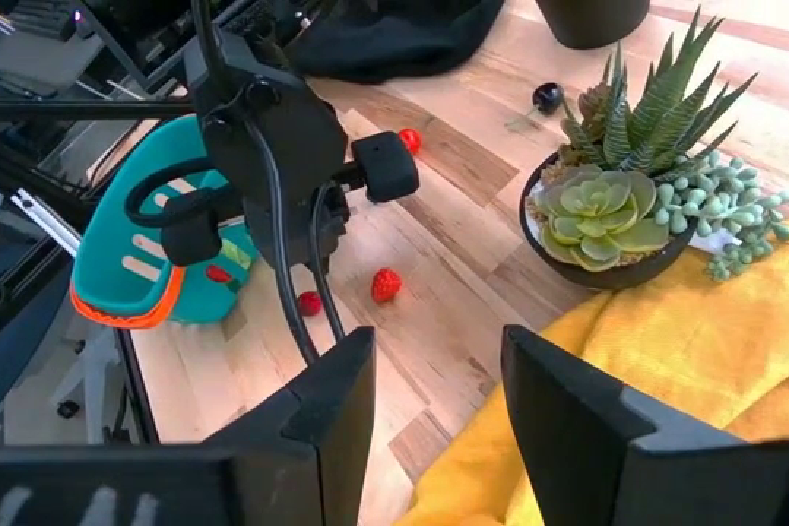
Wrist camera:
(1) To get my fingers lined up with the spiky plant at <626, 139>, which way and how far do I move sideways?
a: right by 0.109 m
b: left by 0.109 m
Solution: a: right by 0.109 m
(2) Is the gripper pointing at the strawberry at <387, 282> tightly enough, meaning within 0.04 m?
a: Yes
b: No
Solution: b: No
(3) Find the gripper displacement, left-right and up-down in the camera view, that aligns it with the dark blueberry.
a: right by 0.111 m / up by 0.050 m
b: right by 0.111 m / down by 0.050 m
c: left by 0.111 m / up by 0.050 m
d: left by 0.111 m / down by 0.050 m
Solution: a: right by 0.111 m / up by 0.050 m
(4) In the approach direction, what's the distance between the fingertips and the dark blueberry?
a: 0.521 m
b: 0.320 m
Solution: b: 0.320 m
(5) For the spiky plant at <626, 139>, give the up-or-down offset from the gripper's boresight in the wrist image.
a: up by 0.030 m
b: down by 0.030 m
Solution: a: up by 0.030 m
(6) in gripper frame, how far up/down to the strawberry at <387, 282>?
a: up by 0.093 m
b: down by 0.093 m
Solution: b: down by 0.093 m
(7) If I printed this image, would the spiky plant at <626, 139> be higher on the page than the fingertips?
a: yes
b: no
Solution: a: yes
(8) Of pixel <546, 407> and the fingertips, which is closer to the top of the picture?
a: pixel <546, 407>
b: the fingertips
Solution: b: the fingertips
